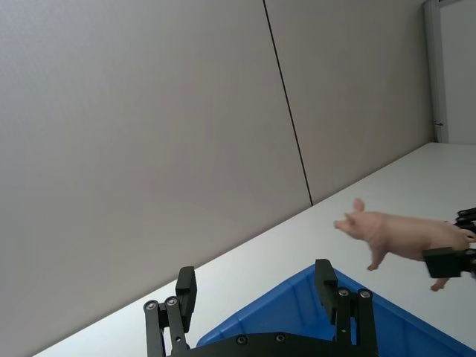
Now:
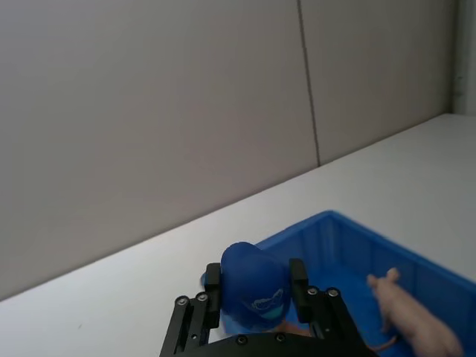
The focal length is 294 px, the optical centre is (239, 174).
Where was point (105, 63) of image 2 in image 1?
[98, 131]
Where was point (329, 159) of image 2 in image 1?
[320, 197]
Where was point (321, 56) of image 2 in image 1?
[303, 102]
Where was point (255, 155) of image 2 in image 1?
[248, 202]
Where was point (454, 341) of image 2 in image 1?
out of view
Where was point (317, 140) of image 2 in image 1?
[307, 180]
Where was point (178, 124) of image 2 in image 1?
[170, 181]
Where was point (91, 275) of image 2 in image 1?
[92, 340]
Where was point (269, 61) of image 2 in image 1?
[254, 112]
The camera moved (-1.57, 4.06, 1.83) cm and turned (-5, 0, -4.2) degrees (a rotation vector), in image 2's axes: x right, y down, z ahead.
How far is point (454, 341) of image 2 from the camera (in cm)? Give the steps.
In image 1: out of view, so can't triangulate
Estimated depth ≈ 20.7 cm
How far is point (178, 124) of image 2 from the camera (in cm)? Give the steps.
In image 1: (170, 181)
Lens distortion: small
With the camera's turn undone = (170, 181) rotated by (5, 0, 4.2) degrees = (170, 150)
Parallax in y = 150 − 124 = 26 px
Pixels from centre = 150 − 174 = -24 px
Depth = (focal length × move down − pixels from centre × move ahead) / parallax = (294 × 4.06 − (-24) × 1.83) / 26 = (1193.64 − (-43.92)) / 26 = 1237.56 / 26 = 47.6 cm
